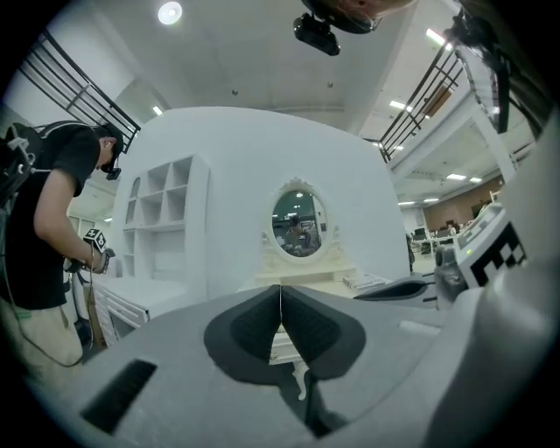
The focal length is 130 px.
the point at (x=194, y=237) observed depth: 921 mm
the point at (x=313, y=222) observed depth: 1083 mm
the point at (x=290, y=110) observed depth: 4173 mm
the point at (x=308, y=254) observed depth: 1027 mm
the point at (x=249, y=178) observed depth: 1163 mm
the point at (x=339, y=192) observed depth: 1112 mm
